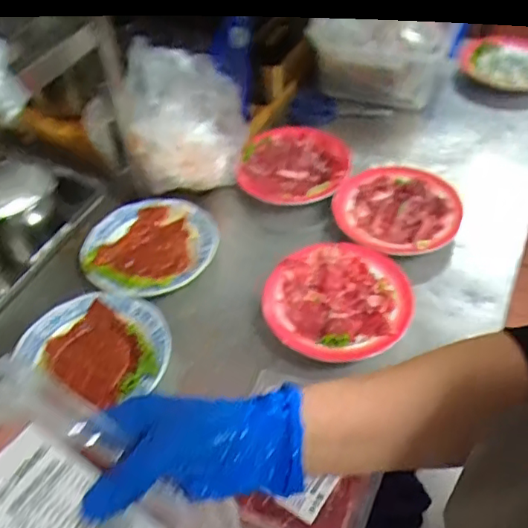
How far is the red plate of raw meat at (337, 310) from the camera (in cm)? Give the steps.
Edges: (260, 302), (415, 302)
True size ≈ 18.0 cm
Size in the image = 415 - 260 = 155 px
Focal length ≈ 560 px
Depth = focal length * true size / size in the image = 560 * 18.0 / 155 = 65.0 cm
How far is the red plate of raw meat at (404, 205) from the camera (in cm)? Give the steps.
Edges: (331, 211), (463, 211)
True size ≈ 17.9 cm
Size in the image = 463 - 331 = 132 px
Depth = focal length * true size / size in the image = 560 * 17.9 / 132 = 75.9 cm
